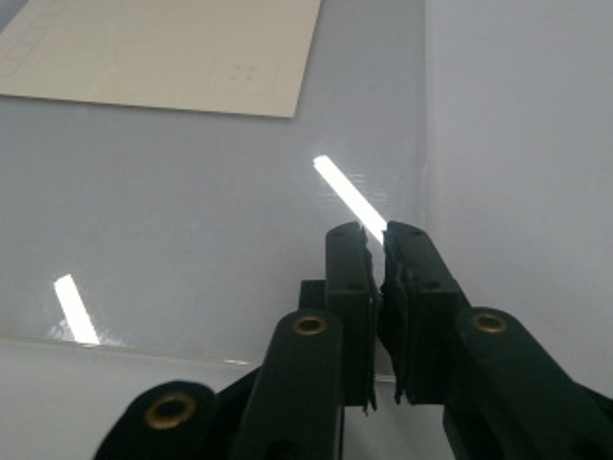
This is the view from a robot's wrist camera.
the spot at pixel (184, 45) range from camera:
7 inches
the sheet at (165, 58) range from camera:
7 inches
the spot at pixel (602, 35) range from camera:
7 inches
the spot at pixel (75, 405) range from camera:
4 inches
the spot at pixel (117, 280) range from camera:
5 inches
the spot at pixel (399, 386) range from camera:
3 inches
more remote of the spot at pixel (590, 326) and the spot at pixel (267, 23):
the spot at pixel (267, 23)
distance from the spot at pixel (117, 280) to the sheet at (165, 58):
4 inches
